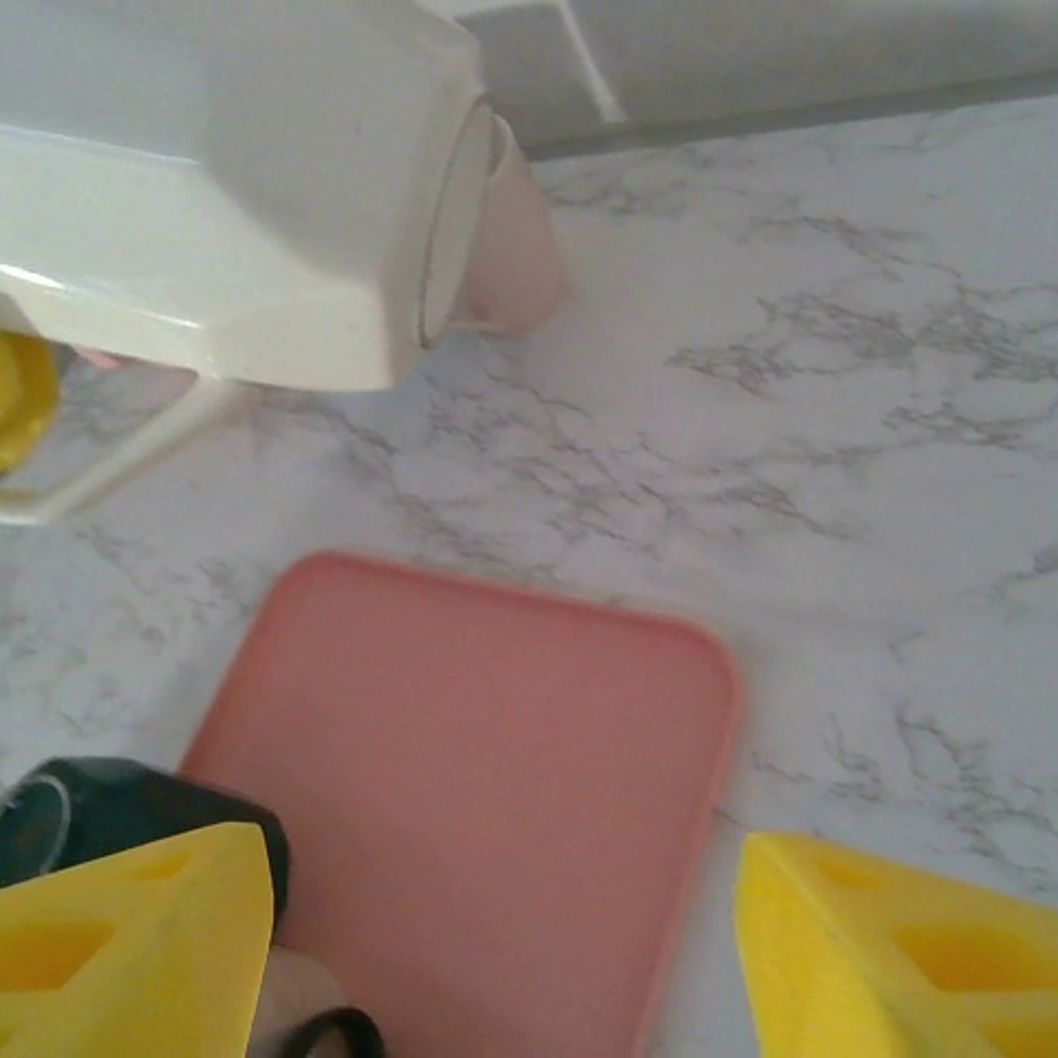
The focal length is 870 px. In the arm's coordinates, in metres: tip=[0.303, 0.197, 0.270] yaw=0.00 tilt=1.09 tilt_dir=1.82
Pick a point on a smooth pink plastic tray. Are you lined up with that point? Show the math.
Smooth pink plastic tray: pixel (490, 761)
Spot straight below the gripper: (835, 1048)
Gap right in the picture: about -0.123 m
Gap up in the picture: about 0.113 m
Picture right, in the arm's axes = (cos(yaw), sin(yaw)) = (cos(0.00), sin(0.00)) = (1.000, 0.000)
Picture up, in the arm's axes = (-sin(yaw), cos(yaw)) = (0.000, 1.000)
Move = gap right * picture right + gap up * picture up = -0.123 * (1.000, 0.000) + 0.113 * (0.000, 1.000) = (-0.123, 0.113) m
Goal = tip + move = (0.303, 0.197) + (-0.123, 0.113) = (0.180, 0.310) m
Distance to move = sqrt((-0.123)^2 + 0.113^2) = 0.167 m
Lined up (within 0.02 m)? 0.167 >= 0.02, so no
